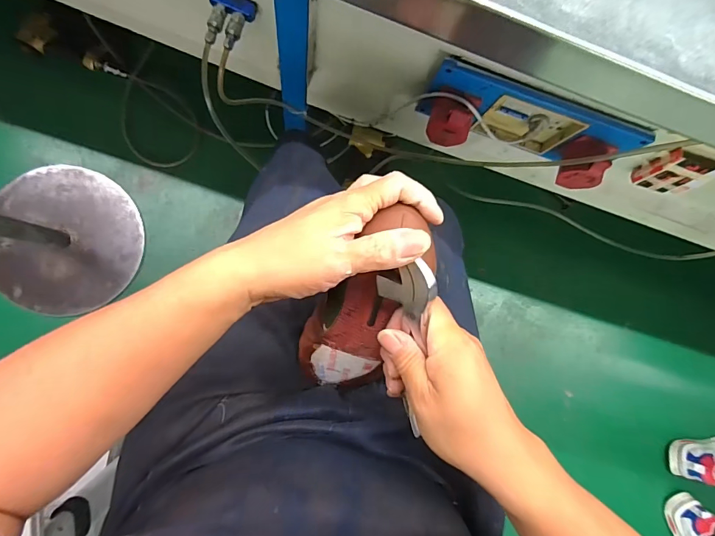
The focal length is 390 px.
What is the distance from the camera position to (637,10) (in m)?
0.317

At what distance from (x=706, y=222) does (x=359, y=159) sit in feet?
2.523

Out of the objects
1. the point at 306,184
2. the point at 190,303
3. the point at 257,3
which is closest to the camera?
the point at 190,303

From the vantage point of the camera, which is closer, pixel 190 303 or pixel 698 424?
pixel 190 303

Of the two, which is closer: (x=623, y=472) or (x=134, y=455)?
(x=134, y=455)

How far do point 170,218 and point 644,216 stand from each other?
3.512 ft

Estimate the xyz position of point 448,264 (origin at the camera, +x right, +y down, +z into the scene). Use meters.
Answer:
(0.115, -0.004, 0.495)

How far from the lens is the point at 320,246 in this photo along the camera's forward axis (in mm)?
243

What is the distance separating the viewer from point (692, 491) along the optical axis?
3.431 feet

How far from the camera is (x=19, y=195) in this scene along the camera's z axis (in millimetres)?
899

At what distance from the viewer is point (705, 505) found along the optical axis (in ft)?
3.409

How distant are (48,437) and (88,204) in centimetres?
85.0

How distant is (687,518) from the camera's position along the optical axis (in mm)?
997

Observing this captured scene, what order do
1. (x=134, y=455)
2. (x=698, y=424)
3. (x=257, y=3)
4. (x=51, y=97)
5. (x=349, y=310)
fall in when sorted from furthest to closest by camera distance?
(x=698, y=424), (x=51, y=97), (x=257, y=3), (x=134, y=455), (x=349, y=310)

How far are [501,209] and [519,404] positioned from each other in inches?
22.51

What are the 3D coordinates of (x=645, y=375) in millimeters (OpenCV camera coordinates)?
(777, 289, 1057)

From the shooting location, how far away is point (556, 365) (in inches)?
42.30

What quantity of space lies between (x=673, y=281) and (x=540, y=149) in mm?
657

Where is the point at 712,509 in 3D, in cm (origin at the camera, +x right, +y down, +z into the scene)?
(93.9, 63.8, 103.7)

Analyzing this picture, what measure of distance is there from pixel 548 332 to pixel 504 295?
0.168 m

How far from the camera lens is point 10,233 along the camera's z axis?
74.0 cm

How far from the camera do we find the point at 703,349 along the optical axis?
1093 millimetres
